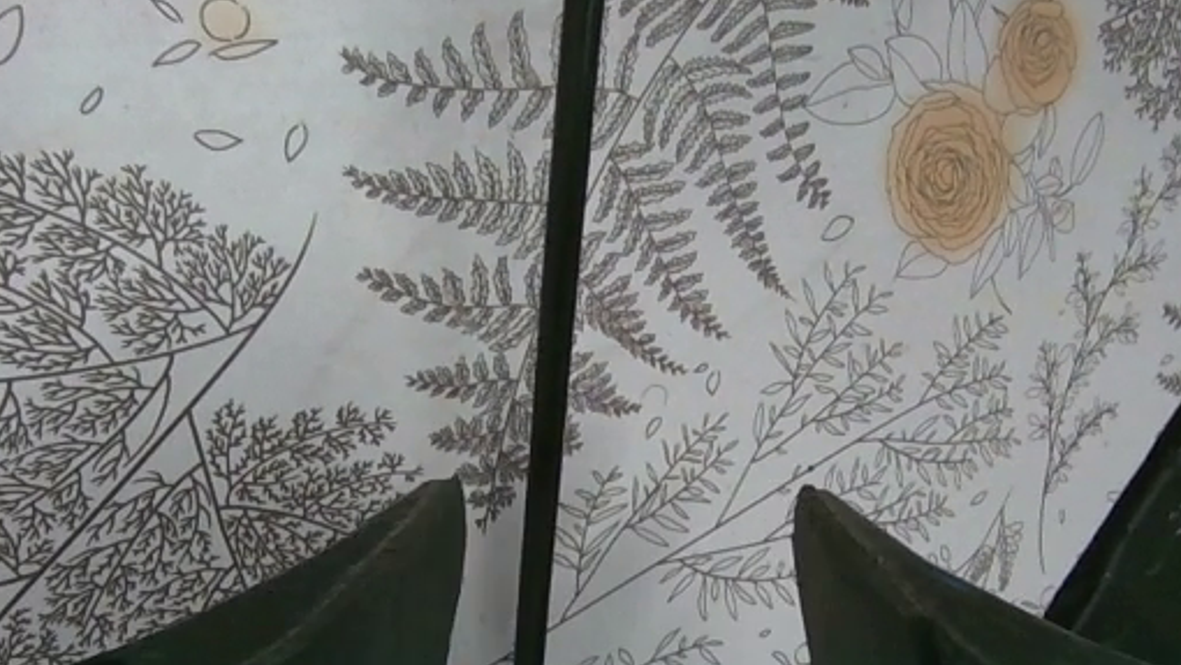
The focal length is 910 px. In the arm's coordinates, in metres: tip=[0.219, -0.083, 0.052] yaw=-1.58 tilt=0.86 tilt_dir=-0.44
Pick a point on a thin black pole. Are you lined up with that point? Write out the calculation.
Thin black pole: pixel (566, 158)
Spot straight below the gripper: (550, 467)
Gap right in the image ≈ 0.002 m
Gap up in the image ≈ 0.060 m
Image right, in the arm's axes = (cos(yaw), sin(yaw)) = (cos(-1.58), sin(-1.58)) = (-0.009, -1.000)
Image up, in the arm's axes = (-sin(yaw), cos(yaw)) = (1.000, -0.009)
Move = gap right × image right + gap up × image up = 0.002 × (-0.009, -1.000) + 0.060 × (1.000, -0.009) = (0.060, -0.003) m
Goal = tip + move = (0.219, -0.083) + (0.060, -0.003) = (0.279, -0.086) m
Length of the move = √(0.060² + (-0.003)²) = 0.060 m
Lined up (within 0.02 m)? 0.060 ≥ 0.02, so no
